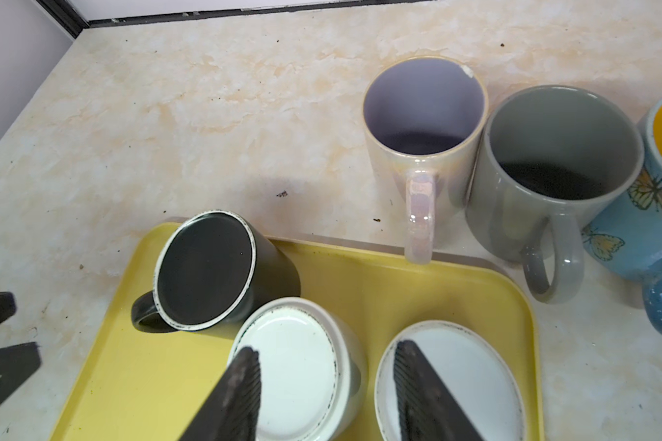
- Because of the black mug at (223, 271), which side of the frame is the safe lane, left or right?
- right
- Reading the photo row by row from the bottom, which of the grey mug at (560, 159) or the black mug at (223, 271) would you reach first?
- the black mug
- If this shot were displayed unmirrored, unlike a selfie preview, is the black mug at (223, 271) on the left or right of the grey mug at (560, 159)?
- left
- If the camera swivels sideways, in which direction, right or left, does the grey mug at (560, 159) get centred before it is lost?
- right
